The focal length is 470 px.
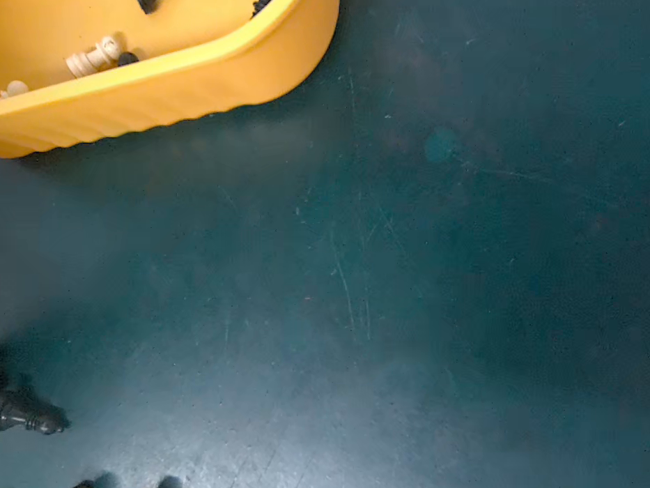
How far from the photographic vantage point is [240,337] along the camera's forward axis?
0.219m

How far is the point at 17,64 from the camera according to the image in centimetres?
26.4

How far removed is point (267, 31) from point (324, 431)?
0.151 metres

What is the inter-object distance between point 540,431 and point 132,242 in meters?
0.204

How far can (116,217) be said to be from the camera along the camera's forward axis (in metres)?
0.244

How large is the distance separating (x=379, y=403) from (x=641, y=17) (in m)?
0.178

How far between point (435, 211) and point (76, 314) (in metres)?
0.190

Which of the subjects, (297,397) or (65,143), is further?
(65,143)

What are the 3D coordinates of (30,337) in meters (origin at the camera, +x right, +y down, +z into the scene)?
(-0.166, 0.049, 0.242)

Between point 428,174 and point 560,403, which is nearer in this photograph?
point 560,403

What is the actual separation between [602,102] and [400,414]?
0.142 meters

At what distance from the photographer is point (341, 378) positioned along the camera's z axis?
207mm

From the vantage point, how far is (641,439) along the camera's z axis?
18.3cm

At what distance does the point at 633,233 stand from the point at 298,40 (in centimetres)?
14.6

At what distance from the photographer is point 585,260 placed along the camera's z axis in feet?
0.647

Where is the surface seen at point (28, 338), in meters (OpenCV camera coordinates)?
(-0.168, 0.050, 0.243)

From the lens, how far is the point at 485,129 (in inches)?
8.41

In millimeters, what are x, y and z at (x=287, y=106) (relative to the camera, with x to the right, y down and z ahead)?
(-20, -62, 234)

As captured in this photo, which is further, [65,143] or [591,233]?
[65,143]

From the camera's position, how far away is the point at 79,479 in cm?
22.3

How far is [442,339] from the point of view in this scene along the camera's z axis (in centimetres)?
20.2
